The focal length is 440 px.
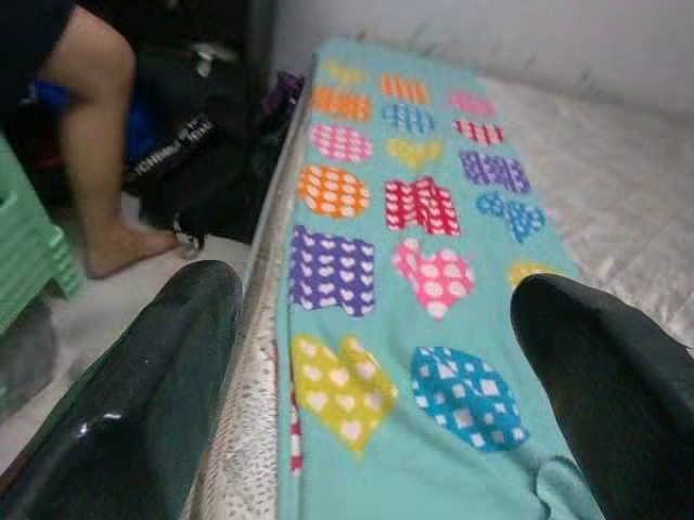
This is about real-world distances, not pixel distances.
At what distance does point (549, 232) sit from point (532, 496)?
18.76 inches

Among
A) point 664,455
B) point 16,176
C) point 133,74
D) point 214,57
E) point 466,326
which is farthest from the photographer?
point 214,57

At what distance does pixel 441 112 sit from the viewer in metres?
1.062

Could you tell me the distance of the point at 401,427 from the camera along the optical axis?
1.396ft

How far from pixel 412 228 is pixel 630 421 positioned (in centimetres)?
61.3

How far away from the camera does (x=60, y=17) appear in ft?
2.353

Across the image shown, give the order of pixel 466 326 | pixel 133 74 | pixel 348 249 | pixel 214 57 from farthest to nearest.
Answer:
pixel 214 57
pixel 133 74
pixel 348 249
pixel 466 326

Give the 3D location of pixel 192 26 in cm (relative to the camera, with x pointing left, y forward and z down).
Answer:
(36.2, 99.9, -53.6)

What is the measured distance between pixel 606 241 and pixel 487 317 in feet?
1.236

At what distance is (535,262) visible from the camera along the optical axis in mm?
675

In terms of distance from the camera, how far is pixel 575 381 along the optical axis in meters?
0.079

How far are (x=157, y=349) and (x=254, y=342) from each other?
16.52 inches

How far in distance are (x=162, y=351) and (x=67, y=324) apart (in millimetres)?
1021

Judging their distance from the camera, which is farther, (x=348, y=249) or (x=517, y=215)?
(x=517, y=215)

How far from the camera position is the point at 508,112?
118.5 cm

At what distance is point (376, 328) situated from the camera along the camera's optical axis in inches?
20.10

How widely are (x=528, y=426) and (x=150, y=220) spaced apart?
3.353ft

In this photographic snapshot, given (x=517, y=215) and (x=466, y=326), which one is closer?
(x=466, y=326)

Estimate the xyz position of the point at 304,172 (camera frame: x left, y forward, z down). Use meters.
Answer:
(0.077, 0.720, -0.145)

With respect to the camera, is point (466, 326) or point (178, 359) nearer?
point (178, 359)

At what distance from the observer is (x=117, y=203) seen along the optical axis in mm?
942

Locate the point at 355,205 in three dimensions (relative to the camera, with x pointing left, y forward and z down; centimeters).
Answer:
(-0.6, 69.2, -8.8)

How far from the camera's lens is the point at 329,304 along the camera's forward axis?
521 mm
